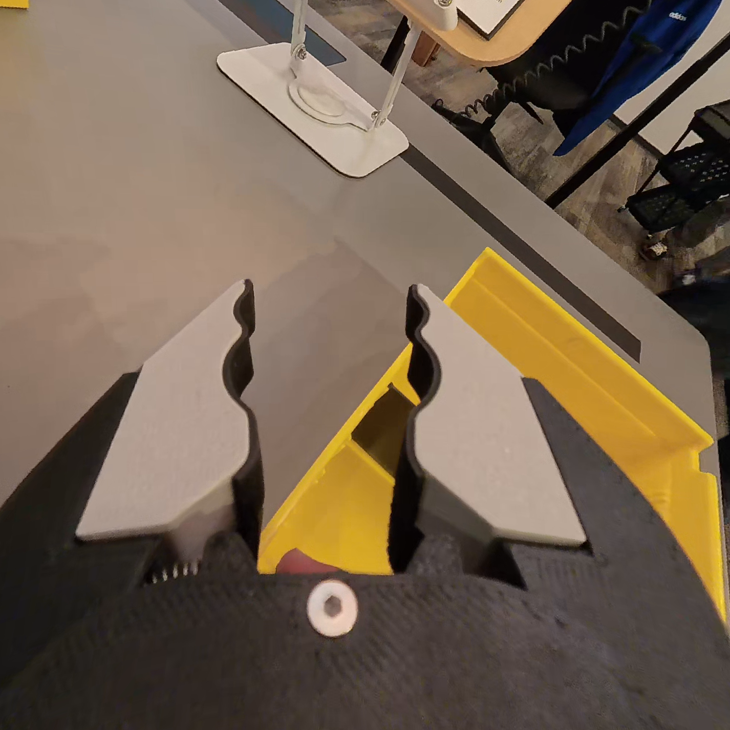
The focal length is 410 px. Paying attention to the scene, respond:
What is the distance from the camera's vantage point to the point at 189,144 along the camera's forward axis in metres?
0.36

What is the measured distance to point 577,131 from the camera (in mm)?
1840

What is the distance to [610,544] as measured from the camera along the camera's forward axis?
6.7 cm

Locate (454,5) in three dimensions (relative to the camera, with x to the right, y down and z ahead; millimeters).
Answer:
(74, -310, 329)

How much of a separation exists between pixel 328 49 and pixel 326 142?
24.7 centimetres

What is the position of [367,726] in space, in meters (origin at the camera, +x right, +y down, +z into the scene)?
(0.000, 0.035, 0.045)

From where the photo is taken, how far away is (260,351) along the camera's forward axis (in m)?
0.30

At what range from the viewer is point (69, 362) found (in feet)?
0.78

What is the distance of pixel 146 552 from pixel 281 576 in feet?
0.07

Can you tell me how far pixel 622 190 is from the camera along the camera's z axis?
3009mm

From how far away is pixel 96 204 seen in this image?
28.7 cm

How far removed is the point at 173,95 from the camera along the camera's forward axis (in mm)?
377

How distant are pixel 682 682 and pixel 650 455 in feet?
1.14

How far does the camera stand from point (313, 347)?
0.33 meters

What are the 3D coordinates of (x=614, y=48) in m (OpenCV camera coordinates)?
(0.932, -1.222, 1.542)

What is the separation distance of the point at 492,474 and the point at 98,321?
0.892 ft

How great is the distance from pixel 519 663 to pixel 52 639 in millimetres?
55

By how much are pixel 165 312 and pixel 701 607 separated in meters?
0.30
